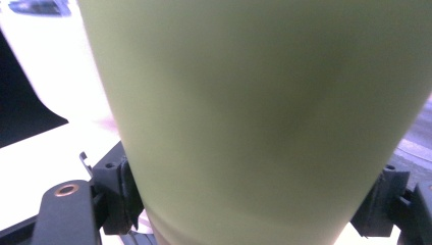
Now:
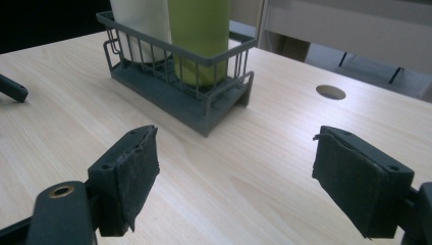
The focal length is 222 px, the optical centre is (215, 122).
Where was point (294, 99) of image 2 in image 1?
out of view
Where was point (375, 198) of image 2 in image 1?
on the gripper
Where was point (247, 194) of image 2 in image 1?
out of view
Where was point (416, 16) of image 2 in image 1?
out of view
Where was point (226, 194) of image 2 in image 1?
out of view
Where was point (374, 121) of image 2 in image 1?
out of view
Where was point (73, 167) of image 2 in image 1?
out of view
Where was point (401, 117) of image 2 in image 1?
out of view
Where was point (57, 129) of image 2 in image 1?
out of view
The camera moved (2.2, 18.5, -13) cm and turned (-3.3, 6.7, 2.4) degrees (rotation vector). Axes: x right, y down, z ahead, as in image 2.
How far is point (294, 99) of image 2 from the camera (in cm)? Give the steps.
Match in image 1: out of view, so can't triangulate
Depth ≈ 36.4 cm
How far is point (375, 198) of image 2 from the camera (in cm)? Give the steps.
Match in image 1: it moves with the camera, so can't triangulate
Depth ≈ 6.7 cm
